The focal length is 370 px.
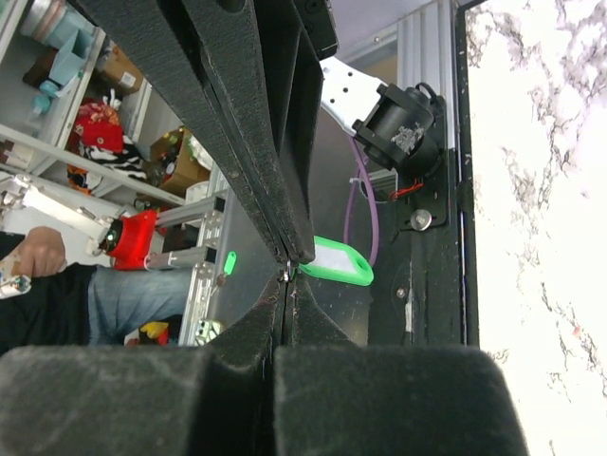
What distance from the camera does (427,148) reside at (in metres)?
0.474

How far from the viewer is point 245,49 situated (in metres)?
0.095

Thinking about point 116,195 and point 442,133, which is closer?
point 442,133

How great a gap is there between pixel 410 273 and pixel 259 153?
1.380 ft

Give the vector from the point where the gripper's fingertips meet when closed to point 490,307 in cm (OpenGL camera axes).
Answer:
(21.4, -6.7, -26.8)

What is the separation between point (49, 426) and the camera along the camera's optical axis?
1.18 inches

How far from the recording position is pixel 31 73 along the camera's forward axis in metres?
1.920

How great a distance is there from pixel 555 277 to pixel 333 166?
374 millimetres

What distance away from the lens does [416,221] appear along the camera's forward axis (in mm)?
504

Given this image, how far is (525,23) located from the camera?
0.492 metres

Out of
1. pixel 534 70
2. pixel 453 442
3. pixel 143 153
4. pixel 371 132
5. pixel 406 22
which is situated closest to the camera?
pixel 453 442

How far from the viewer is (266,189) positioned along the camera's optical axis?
0.367ft

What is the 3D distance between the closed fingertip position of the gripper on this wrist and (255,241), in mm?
582

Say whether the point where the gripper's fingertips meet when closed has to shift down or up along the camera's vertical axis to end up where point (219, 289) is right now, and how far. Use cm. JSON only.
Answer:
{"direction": "down", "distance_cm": 10.0}

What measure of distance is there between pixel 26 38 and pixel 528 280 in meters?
2.569

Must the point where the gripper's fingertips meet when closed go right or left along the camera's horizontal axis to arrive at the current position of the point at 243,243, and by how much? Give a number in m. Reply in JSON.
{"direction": "left", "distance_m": 0.120}

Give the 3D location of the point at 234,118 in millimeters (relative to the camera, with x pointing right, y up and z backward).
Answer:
(-20, 31, -103)

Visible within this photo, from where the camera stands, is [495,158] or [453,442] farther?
[495,158]

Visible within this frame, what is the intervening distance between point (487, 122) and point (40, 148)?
1.827 m

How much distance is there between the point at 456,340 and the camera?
43.0 cm

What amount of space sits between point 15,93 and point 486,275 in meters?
2.387

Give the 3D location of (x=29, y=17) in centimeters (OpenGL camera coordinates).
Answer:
(-131.1, 100.7, -175.0)

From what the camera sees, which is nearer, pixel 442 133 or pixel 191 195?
pixel 442 133

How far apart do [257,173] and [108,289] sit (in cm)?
102.0

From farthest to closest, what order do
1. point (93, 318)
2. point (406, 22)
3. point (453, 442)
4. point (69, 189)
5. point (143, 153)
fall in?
point (69, 189) → point (143, 153) → point (93, 318) → point (406, 22) → point (453, 442)

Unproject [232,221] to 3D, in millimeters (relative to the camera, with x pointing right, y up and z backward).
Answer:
(-156, 18, -796)

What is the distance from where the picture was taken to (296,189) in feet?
0.409
